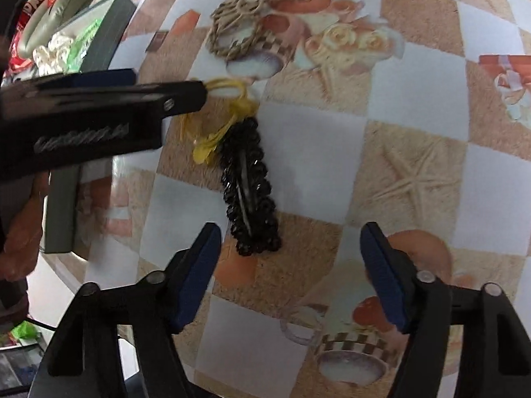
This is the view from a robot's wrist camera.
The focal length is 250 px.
the black beaded hair clip overall length ... 7.7 centimetres
the black beaded hair clip camera range ... 13.8 centimetres
